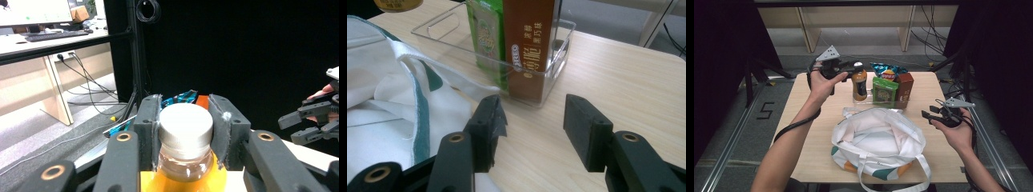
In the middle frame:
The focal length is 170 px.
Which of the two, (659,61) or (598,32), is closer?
(659,61)

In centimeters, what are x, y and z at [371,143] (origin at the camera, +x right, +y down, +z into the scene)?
(-20.6, 6.7, 24.5)

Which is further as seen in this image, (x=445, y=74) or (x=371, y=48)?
(x=371, y=48)

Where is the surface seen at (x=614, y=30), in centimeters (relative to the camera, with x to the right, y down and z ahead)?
(92.9, -62.3, 163.7)

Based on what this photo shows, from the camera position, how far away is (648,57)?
363mm

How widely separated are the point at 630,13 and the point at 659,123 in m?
2.121

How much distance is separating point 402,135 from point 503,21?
0.216m

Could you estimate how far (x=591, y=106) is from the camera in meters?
0.085

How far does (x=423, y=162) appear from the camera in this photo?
0.064m

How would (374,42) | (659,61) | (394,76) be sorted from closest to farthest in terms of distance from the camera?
(374,42)
(394,76)
(659,61)

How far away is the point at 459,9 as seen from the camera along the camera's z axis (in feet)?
1.236

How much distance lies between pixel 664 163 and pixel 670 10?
154.9 centimetres

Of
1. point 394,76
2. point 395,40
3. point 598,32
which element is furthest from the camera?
point 598,32

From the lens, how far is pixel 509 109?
0.282 m

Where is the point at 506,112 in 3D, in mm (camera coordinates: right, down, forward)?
(-16, 25, 279)

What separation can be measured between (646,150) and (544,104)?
0.228 meters

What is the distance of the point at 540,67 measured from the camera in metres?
0.225

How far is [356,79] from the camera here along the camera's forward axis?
0.270 meters

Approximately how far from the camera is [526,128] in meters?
0.258

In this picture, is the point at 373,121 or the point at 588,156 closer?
the point at 588,156

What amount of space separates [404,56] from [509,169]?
170 mm

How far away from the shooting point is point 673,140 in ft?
0.786

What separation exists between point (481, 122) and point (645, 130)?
0.893ft
